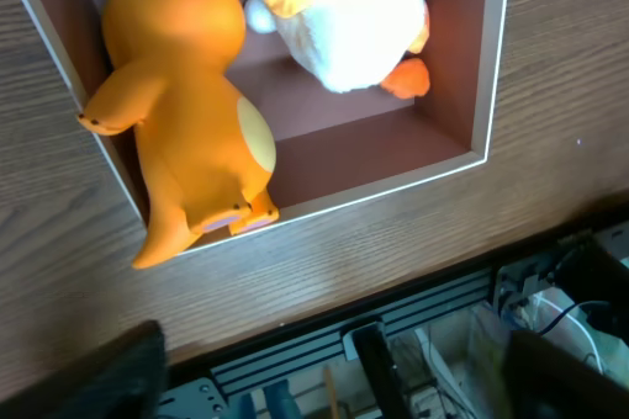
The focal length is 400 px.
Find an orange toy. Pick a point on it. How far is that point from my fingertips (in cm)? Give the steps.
Where the fingertips would meet: pixel (332, 339), depth ≈ 9.5 cm
Orange toy: pixel (167, 96), depth ≈ 16.5 cm
Forward = object depth − fingertip depth = 16.5 − 9.5 = 7.0 cm
Right of the fingertips ≈ -6.9 cm
Down from the fingertips ≈ -7.6 cm
Total distance = √(forward² + right² + down²) = √(7.0² + (-6.9)² + (-7.6)²) = 12.4 cm
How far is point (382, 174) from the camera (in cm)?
23.9
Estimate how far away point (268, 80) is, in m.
0.262
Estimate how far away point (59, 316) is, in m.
0.314
